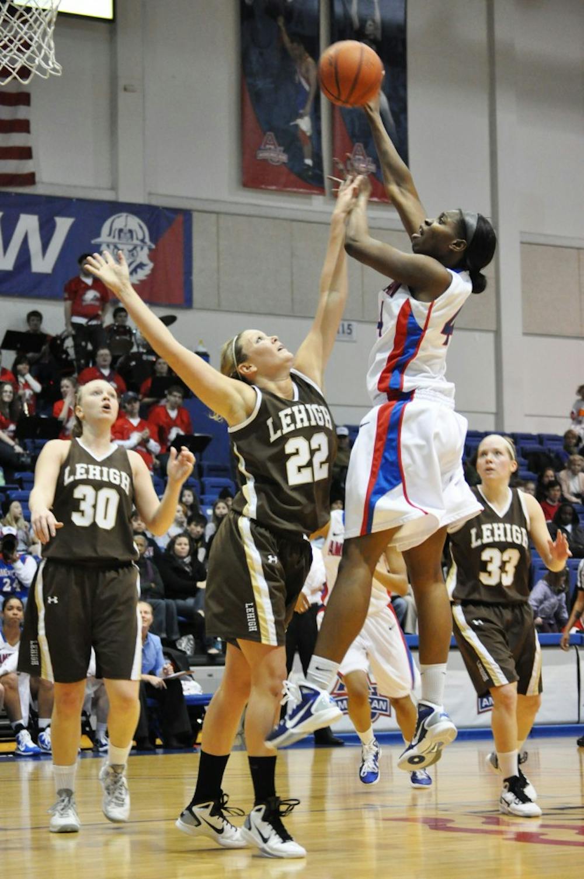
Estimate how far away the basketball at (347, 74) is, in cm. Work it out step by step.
Edges: (350, 40), (350, 107)
Actual size ≈ 27.7 cm
Size in pixels = 107 - 40 = 67 px
Focal length ≈ 1210 px
Depth = focal length · actual size / size in pixels = 1210 · 27.7 / 67 = 500.3 cm
